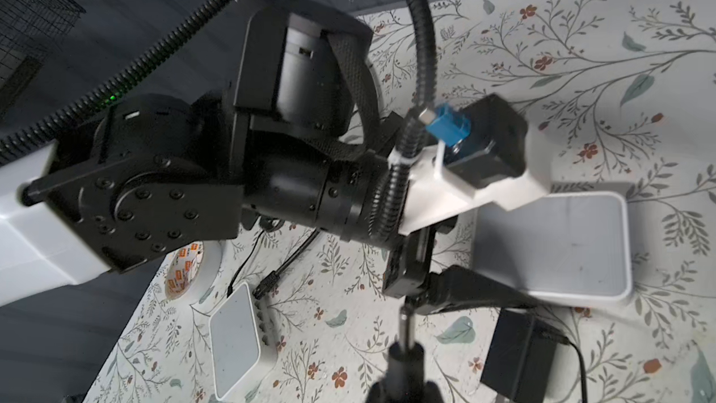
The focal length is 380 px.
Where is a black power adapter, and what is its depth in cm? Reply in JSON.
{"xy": [521, 365], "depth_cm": 23.2}
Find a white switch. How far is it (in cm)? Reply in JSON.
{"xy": [560, 242], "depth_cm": 25.9}
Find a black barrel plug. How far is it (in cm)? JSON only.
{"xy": [405, 360], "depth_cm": 8.4}
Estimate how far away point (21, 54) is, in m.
0.43
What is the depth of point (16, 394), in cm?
58.8
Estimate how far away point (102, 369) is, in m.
0.60
